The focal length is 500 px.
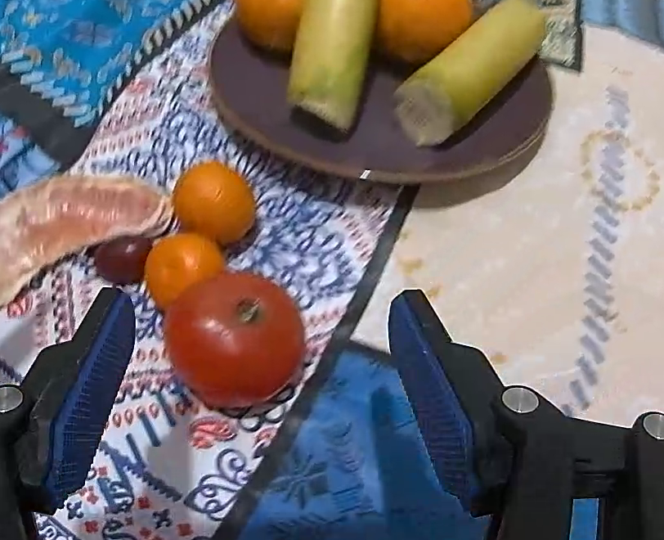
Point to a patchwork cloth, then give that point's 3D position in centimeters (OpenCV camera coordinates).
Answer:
(127, 19), at (-14.0, -17.1, 29.7)

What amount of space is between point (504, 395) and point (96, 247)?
18.6 cm

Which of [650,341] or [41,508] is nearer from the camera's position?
[41,508]

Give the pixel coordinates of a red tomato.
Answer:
[233, 338]

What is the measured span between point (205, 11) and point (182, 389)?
0.241 metres

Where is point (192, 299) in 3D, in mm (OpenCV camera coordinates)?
(-46, 10, 164)

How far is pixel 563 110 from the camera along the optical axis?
0.263 m

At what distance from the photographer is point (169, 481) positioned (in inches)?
6.30

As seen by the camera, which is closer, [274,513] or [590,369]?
[274,513]

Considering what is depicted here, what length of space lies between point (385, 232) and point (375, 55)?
120 millimetres

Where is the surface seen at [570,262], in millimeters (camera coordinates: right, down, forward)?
(112, 1, 219)

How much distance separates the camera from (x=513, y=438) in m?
0.077

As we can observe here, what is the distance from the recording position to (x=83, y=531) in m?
0.148

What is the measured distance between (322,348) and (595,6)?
360mm

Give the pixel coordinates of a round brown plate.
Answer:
(503,134)

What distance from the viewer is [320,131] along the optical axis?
0.240m

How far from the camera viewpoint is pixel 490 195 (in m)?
0.233

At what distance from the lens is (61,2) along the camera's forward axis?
0.927 feet

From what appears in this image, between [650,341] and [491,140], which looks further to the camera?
[491,140]

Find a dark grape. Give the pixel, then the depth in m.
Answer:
[122,258], 0.199 m

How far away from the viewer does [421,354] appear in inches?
3.92
